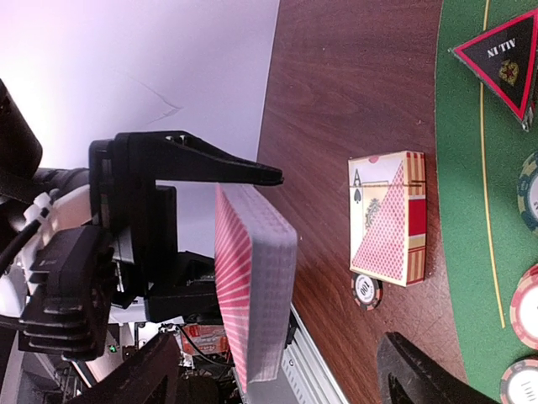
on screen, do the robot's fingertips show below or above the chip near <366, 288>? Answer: Below.
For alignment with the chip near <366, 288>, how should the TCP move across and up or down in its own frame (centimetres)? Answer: Right: 8.0 cm and down: 7.8 cm.
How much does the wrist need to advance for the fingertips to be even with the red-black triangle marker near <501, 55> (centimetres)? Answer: 6.1 cm.
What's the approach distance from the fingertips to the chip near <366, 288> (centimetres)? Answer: 12.1 cm.
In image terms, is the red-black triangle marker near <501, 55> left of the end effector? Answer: No.
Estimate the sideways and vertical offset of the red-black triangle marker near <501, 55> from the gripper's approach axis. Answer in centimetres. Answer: Right: 11.7 cm and up: 11.5 cm.
